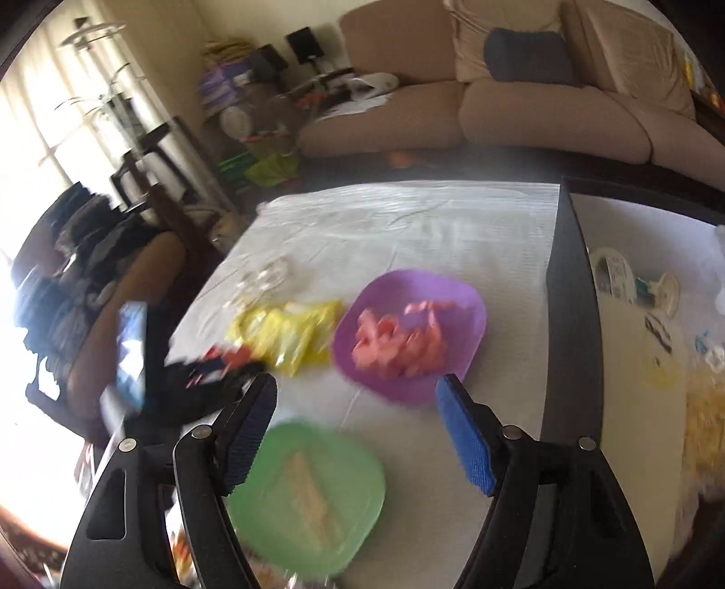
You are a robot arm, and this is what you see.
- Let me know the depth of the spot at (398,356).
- 22.2 cm
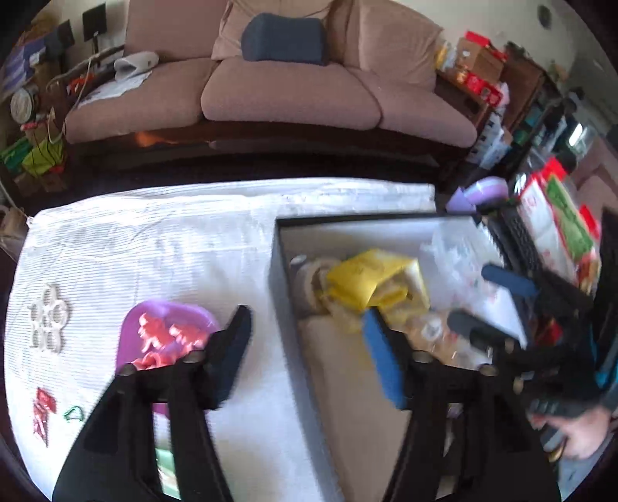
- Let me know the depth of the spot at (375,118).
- 75.9 cm
